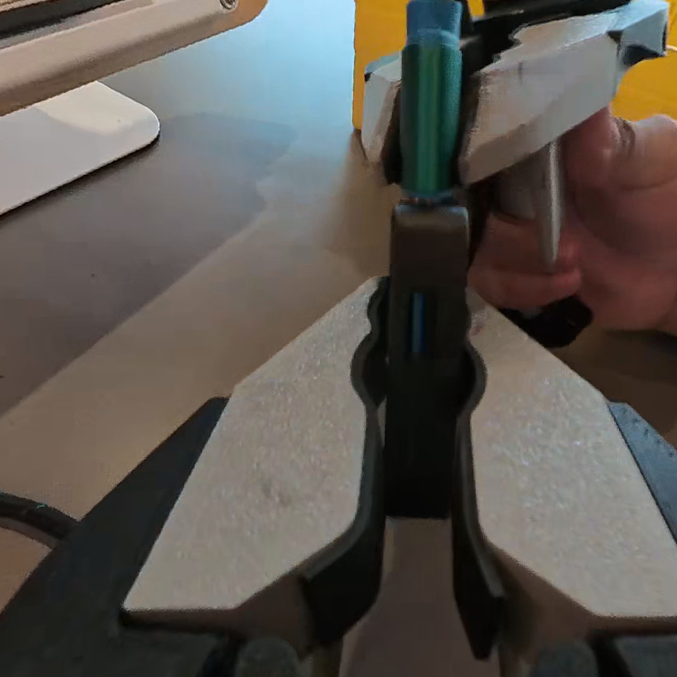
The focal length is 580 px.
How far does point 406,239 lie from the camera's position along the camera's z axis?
10.0 centimetres

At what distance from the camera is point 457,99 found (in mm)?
103

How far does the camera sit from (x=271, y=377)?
103 millimetres

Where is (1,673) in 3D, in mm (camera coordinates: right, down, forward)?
(-33, 34, 64)

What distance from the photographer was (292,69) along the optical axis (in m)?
0.423

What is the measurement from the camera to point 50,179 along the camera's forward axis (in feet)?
1.003

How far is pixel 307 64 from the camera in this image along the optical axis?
43.1 centimetres

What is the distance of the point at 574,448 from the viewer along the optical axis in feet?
0.266

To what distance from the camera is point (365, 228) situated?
0.314 meters

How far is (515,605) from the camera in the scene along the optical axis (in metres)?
0.066
